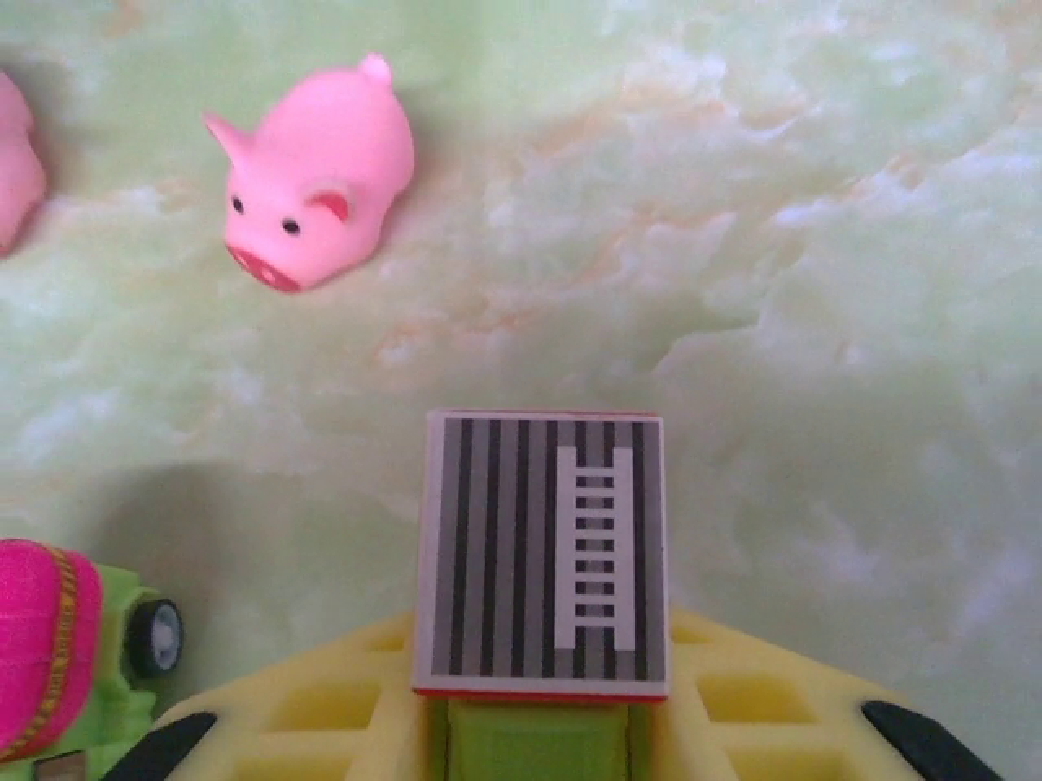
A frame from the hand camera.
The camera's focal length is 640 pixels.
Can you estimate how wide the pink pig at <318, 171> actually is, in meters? 0.040 meters
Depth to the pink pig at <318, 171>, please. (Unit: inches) 4.7 inches
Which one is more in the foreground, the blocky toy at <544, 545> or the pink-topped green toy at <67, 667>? the blocky toy
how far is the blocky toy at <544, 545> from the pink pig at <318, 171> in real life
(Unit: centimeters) 8.9 centimeters
